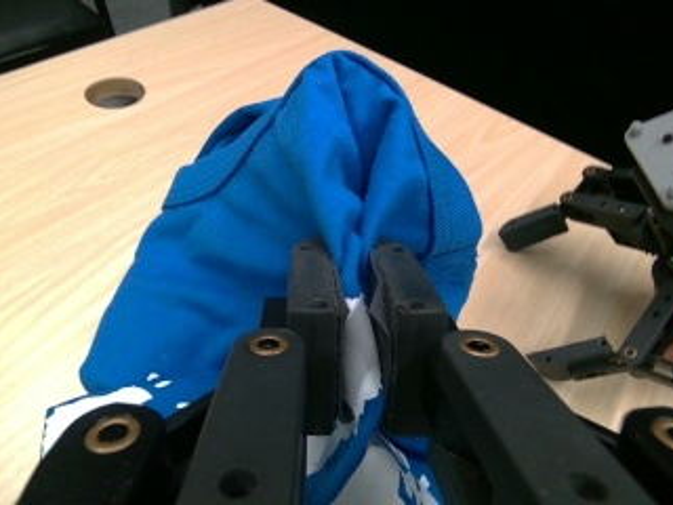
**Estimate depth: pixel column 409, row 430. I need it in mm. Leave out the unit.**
84

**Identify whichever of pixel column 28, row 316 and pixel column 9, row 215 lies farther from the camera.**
pixel column 9, row 215

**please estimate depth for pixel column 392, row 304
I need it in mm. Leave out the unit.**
83

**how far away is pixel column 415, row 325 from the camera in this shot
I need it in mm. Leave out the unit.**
79

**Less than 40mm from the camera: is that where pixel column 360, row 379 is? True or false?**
false

